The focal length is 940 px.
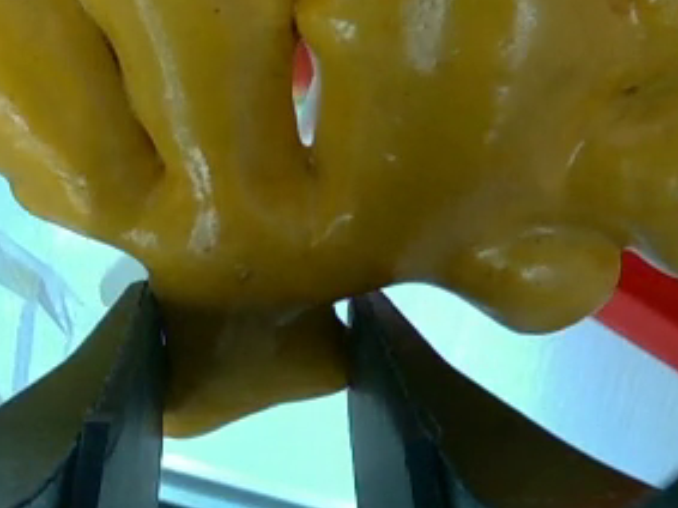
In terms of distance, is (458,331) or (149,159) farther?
(458,331)

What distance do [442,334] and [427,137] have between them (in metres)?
0.292

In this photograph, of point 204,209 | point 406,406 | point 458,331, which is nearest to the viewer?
point 406,406

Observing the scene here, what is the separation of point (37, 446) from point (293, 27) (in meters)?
0.061

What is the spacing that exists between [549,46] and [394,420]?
4.6cm

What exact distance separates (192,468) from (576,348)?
33.3cm

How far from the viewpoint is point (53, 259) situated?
41.7cm

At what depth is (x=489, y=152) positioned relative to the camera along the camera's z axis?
4.54 inches

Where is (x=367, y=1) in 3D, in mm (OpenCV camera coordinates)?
(3, -30, 109)

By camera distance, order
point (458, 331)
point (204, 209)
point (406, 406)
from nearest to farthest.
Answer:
point (406, 406) < point (204, 209) < point (458, 331)

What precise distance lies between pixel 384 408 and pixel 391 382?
0.033ft

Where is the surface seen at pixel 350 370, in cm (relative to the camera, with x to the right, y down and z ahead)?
(0.1, 1.3, 10.6)

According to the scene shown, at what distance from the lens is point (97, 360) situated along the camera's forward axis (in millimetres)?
104

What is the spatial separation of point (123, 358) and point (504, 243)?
0.052m

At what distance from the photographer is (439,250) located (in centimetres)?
12.6

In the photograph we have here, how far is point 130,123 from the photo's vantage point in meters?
0.121

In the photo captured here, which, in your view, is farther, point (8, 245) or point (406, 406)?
point (8, 245)

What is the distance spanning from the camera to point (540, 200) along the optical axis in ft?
0.398

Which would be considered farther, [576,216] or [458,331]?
[458,331]

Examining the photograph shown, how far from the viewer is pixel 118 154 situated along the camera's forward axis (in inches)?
4.75

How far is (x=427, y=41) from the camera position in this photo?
10.8 cm

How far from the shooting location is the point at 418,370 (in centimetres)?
10.7

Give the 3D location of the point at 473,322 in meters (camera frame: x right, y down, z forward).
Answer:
(0.055, 0.028, 0.398)
